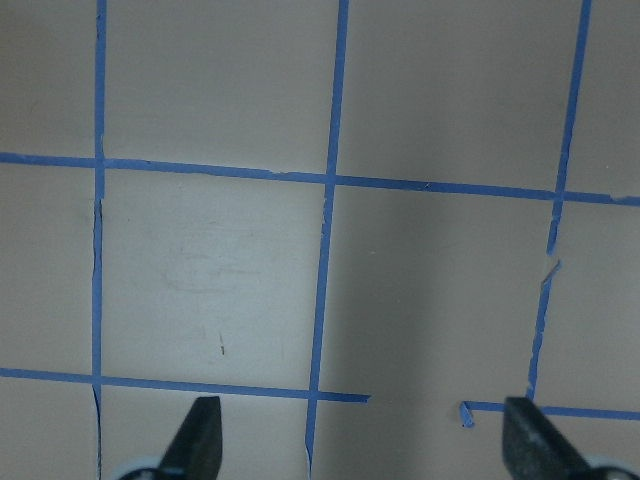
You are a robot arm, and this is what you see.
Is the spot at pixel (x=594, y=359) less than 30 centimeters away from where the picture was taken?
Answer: No.
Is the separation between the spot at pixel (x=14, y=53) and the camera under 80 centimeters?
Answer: Yes.
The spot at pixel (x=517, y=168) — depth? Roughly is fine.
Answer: Estimated at 48 centimeters.
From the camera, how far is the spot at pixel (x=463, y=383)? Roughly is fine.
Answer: 51 centimeters, roughly.
